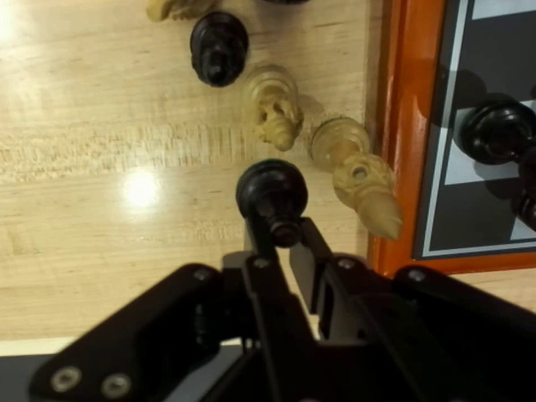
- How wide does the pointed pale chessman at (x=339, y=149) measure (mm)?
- Around 26 millimetres.
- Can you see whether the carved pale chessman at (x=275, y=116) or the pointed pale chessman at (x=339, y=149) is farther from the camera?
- The pointed pale chessman.
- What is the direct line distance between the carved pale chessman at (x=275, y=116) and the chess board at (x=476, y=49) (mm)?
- Around 96 millimetres.
